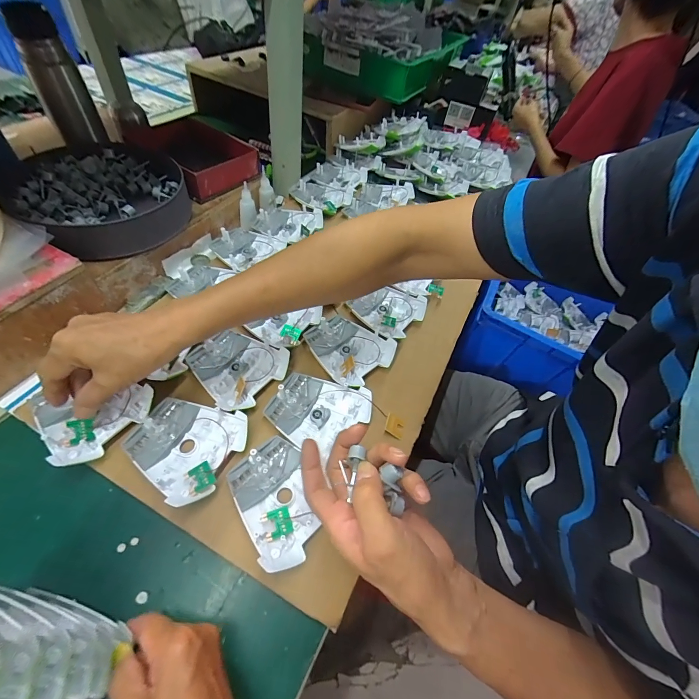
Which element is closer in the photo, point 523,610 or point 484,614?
point 484,614

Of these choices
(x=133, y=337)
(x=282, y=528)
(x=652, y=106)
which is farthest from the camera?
(x=652, y=106)

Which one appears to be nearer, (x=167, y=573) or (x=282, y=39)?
(x=167, y=573)

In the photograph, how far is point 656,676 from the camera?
22.8 cm

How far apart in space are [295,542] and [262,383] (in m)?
0.174

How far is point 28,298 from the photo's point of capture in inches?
13.74

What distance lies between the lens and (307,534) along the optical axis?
0.315 metres

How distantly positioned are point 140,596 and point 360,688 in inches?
31.48

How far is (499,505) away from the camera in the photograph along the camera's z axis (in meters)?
0.435

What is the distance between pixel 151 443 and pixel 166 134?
1.834 ft

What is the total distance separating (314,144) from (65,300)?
26.21 inches

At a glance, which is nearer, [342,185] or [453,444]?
[453,444]

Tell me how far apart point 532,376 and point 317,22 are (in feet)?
3.046

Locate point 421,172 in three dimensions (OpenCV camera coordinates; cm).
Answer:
(16.5, -40.4, 75.4)

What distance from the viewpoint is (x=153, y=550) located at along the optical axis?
309 millimetres

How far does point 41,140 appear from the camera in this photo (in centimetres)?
58.2

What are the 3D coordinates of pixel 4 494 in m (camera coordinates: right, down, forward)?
(-0.331, 0.139, 0.318)

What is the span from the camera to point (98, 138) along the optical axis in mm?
509

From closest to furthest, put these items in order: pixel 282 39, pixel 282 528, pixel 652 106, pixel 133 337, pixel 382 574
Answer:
1. pixel 382 574
2. pixel 133 337
3. pixel 282 528
4. pixel 282 39
5. pixel 652 106

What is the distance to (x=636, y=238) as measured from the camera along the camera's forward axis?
23.6cm

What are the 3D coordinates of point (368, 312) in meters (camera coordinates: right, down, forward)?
(0.030, -0.057, 0.507)

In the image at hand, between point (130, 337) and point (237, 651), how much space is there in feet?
0.917

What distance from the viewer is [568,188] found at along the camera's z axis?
248 mm
